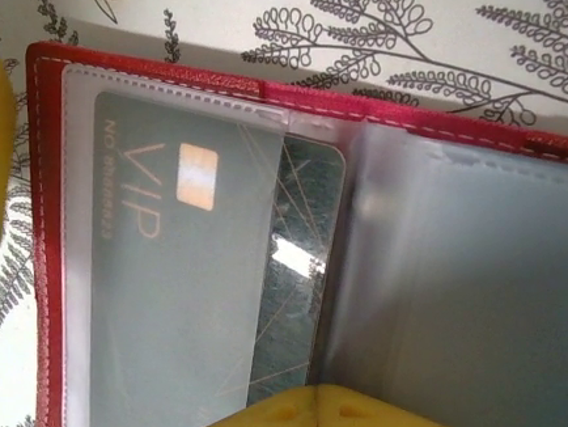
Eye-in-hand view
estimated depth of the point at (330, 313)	3 inches
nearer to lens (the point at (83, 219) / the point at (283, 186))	The point at (283, 186)
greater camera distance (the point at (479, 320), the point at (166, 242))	The point at (166, 242)
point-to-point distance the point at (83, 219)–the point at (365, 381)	3 inches
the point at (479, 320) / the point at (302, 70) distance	2 inches
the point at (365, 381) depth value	3 inches
